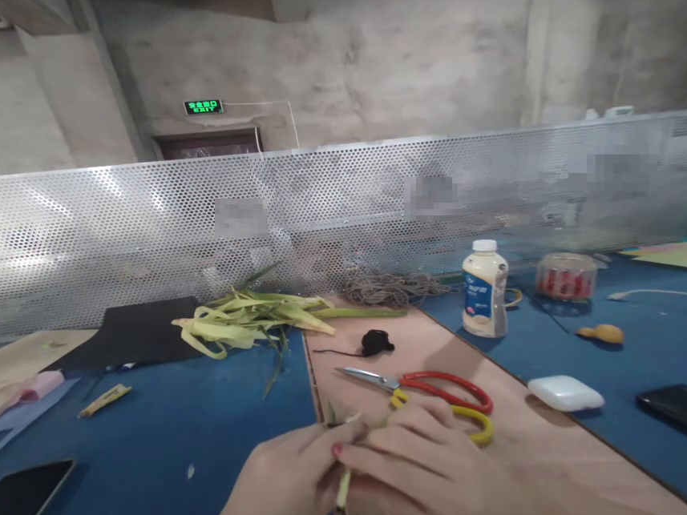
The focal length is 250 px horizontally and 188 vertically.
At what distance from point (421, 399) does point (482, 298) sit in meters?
0.301

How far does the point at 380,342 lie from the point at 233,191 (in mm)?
515

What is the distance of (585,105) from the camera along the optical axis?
2.353 m

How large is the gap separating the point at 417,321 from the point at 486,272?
0.194m

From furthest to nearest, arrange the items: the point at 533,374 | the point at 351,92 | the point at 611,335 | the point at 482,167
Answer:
the point at 351,92, the point at 482,167, the point at 611,335, the point at 533,374

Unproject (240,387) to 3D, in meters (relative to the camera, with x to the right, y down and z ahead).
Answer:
(-0.156, 0.258, 0.372)

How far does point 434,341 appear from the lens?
1.578ft

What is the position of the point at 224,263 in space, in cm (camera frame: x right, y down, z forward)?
(-30.6, 1.9, 60.8)

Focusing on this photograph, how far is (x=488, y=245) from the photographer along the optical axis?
17.40 inches

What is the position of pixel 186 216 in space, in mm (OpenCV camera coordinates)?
(-373, -130, 544)

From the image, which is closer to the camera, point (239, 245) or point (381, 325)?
point (381, 325)

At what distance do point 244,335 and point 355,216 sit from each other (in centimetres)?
43.4

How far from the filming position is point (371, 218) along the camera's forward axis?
66.0 cm

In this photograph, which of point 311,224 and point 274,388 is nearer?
point 274,388

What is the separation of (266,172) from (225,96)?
223.7 cm

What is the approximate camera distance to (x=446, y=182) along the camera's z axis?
0.676 m

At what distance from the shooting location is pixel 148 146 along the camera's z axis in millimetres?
1892

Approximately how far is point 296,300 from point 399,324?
234 millimetres

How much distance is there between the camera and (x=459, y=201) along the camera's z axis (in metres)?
0.699

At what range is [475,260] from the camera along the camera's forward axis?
448 mm

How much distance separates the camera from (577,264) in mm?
589

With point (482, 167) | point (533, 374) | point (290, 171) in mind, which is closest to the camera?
point (533, 374)
